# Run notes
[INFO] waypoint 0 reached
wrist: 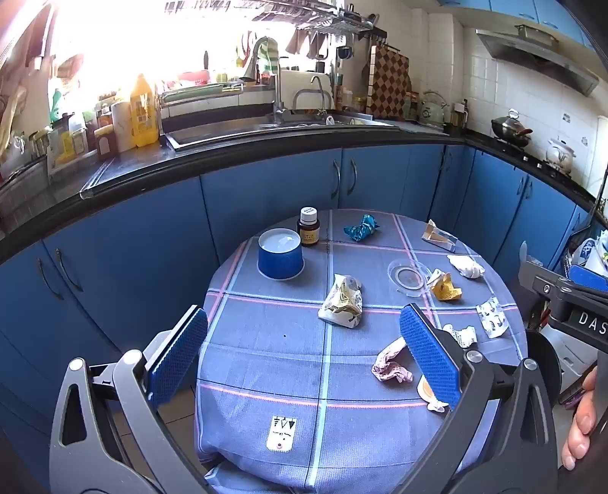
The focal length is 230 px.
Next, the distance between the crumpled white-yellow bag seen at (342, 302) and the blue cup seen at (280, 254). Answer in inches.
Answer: ~4.8 in
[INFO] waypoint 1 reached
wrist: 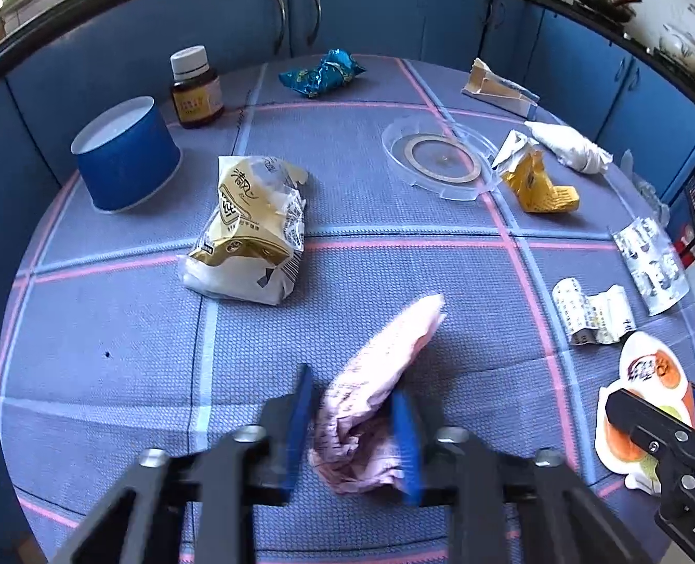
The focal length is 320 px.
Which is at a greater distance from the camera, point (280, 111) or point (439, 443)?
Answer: Probably point (280, 111).
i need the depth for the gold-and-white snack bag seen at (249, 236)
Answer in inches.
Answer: Its depth is about 5.1 in.
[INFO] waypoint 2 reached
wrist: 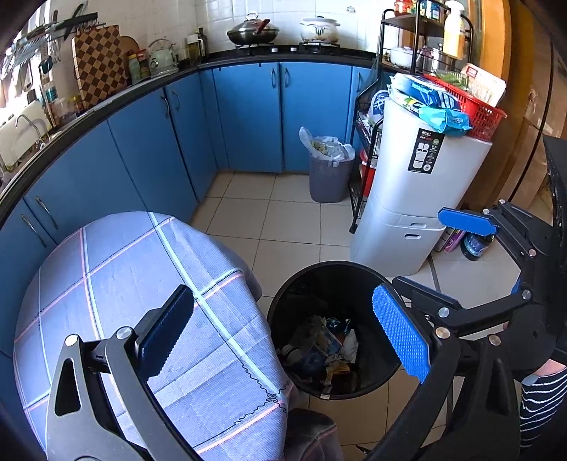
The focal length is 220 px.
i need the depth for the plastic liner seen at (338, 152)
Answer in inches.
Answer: About 41.2 in from the camera.
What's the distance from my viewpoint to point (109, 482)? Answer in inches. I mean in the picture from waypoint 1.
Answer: About 3.7 in.
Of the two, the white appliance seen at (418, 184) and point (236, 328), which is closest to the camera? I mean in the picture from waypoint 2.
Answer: Point (236, 328), I think.
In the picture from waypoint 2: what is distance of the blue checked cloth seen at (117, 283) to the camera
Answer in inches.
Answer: It's about 9.9 in away.
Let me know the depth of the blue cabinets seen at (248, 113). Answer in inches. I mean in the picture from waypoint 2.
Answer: Depth: 44.2 in.
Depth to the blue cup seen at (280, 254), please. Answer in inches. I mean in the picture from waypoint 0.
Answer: 14.3 in.
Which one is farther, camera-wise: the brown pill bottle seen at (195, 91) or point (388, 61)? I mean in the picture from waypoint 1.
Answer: Point (388, 61), by depth.
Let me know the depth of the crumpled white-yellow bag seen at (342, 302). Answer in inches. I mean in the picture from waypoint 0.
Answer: Depth: 12.4 in.
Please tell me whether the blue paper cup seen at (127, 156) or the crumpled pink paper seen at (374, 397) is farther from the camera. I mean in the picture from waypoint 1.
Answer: That's the blue paper cup.
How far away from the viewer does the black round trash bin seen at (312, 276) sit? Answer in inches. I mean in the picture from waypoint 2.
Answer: The black round trash bin seen at (312, 276) sits about 14.2 in away.
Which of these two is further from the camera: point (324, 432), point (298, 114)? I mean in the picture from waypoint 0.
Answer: That's point (298, 114).
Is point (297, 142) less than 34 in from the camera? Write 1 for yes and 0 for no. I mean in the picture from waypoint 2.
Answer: 0
